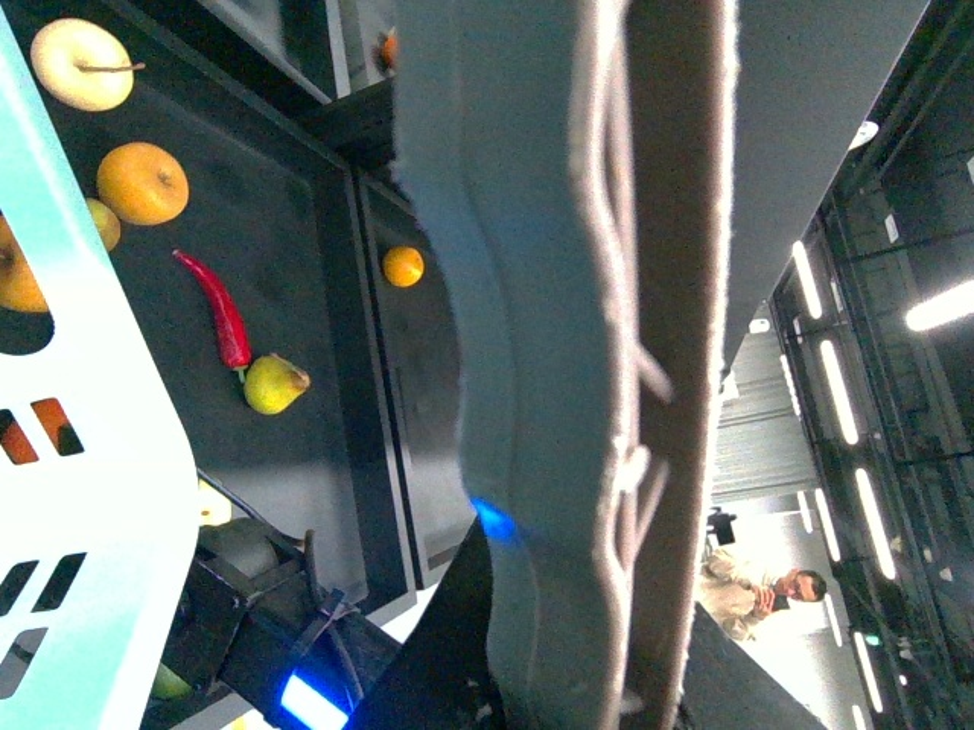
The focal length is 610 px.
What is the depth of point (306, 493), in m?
0.797
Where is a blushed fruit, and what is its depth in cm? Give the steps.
Position in the image: (143, 186)
Opposite edges: (142, 142), (142, 224)
Span in the image = 224 − 142 = 82 px
Real span ≈ 8.1 cm
Depth = focal length × real span ÷ span in the image = 610 × 8.1 ÷ 82 = 60.3 cm
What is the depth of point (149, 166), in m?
0.594
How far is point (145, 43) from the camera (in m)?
0.640
